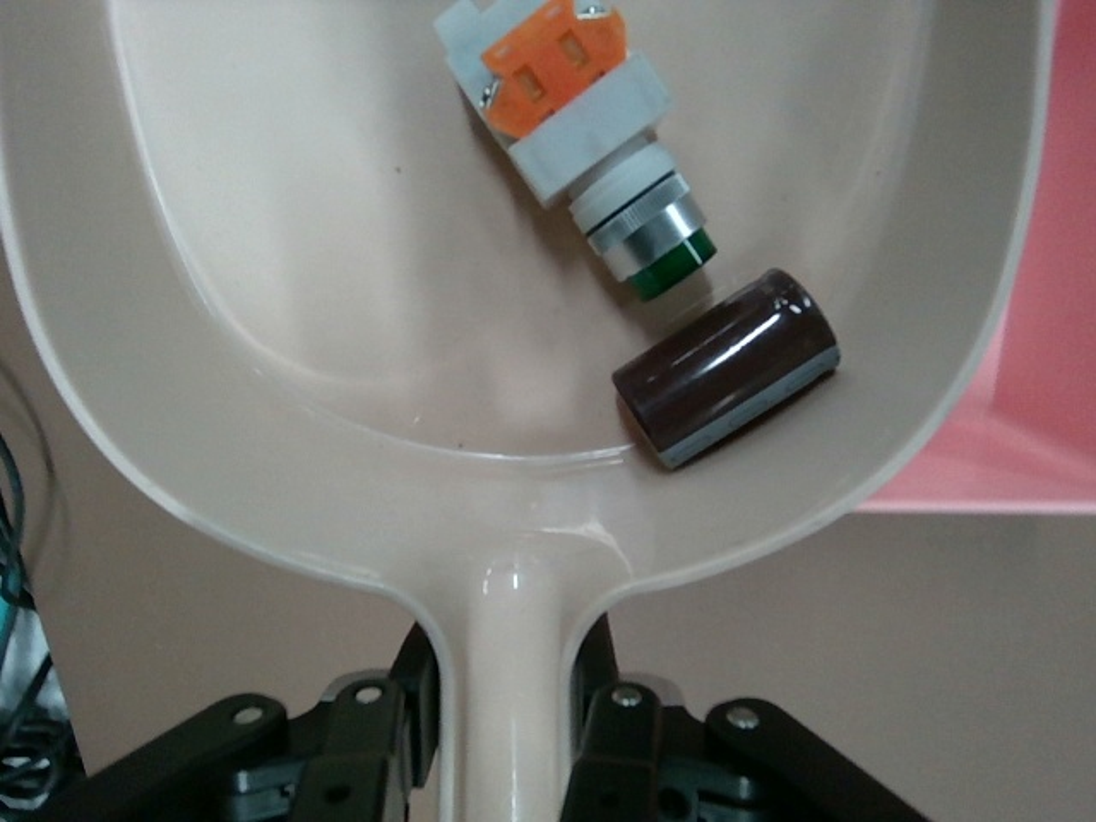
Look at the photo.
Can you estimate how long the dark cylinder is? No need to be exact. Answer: 5 cm
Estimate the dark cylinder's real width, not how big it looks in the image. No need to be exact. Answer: 3 cm
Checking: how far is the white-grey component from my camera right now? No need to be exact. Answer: 17 cm
